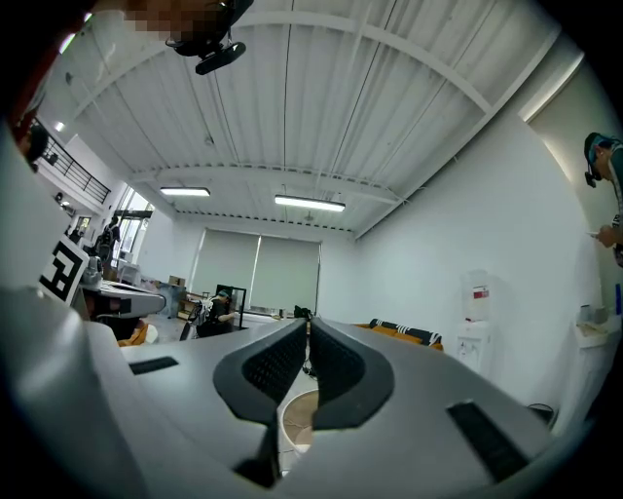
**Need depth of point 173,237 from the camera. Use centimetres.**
approximately 361.6 cm

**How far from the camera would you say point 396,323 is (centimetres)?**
approximately 210.7 cm

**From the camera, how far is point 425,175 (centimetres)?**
approximately 158.7 cm

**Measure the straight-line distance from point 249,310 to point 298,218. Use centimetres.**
approximately 269.8 cm

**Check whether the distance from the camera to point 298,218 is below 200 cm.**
nope

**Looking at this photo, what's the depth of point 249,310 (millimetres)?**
approximately 3552 mm

